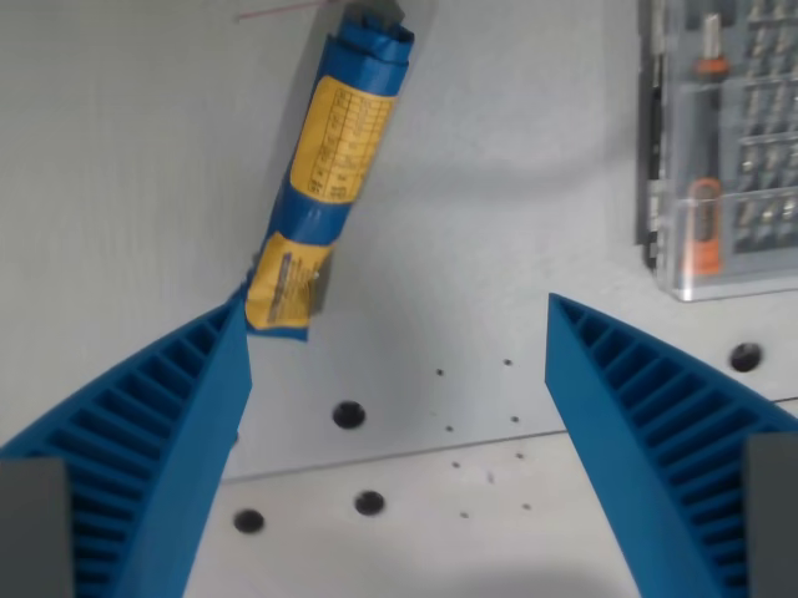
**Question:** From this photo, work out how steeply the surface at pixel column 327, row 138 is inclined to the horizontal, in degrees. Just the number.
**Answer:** 21

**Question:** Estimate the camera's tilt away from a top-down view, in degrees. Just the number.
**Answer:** 26

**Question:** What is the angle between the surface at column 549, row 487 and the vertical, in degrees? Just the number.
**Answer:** 90

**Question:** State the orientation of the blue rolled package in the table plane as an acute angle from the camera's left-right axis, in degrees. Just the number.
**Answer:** 69

